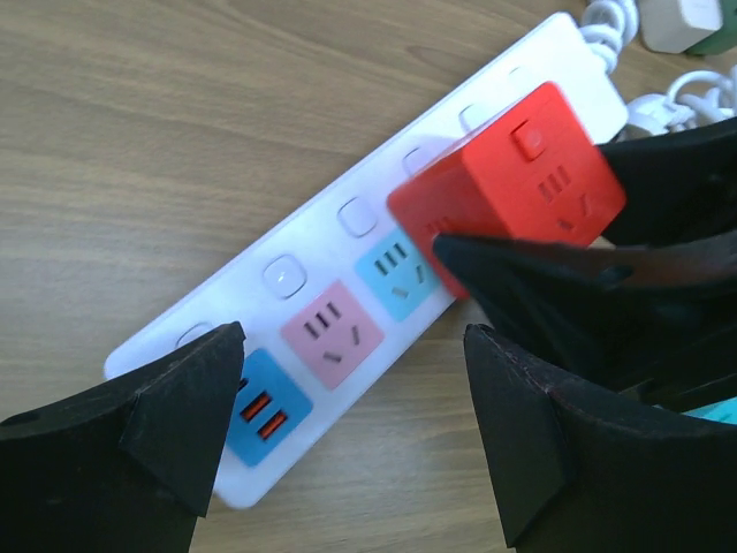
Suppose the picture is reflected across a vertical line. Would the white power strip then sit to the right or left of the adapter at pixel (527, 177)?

Right

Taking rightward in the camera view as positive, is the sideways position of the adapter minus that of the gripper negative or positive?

Positive

